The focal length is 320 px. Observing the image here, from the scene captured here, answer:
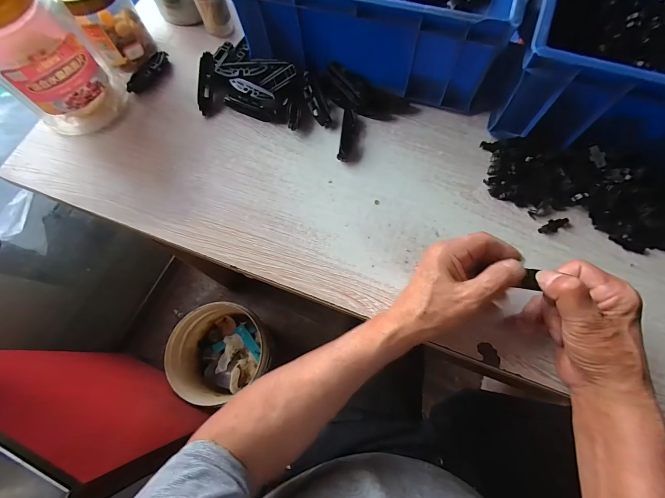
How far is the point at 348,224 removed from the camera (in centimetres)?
39.0

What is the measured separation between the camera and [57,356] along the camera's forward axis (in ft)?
2.00

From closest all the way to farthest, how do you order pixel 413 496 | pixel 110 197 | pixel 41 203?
1. pixel 413 496
2. pixel 110 197
3. pixel 41 203

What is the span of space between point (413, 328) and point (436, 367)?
85.5 centimetres

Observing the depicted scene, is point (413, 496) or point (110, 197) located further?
point (110, 197)

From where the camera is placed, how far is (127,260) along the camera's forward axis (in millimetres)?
1210

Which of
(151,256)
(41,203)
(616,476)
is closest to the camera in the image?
(616,476)

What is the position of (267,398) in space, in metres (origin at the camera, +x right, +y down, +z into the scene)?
(-0.061, 0.141, 0.300)

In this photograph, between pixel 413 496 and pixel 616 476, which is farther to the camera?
pixel 413 496

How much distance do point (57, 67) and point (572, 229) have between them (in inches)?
24.75

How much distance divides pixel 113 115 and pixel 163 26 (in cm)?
18.9

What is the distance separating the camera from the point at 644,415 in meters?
0.24

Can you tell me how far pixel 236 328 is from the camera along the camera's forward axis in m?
1.00

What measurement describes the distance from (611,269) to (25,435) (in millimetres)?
957

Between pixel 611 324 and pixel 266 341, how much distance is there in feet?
2.41

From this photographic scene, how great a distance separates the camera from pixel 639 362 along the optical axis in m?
0.24

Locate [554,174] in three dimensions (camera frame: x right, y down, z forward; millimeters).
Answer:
(258, -87, 371)

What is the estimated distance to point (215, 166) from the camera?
425mm

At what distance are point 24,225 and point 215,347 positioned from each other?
1.830 ft

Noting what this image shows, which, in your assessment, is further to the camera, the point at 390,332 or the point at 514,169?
the point at 514,169

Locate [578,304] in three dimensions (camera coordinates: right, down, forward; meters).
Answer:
(0.197, 0.044, 0.255)

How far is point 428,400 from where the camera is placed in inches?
39.63

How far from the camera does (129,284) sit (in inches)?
48.76
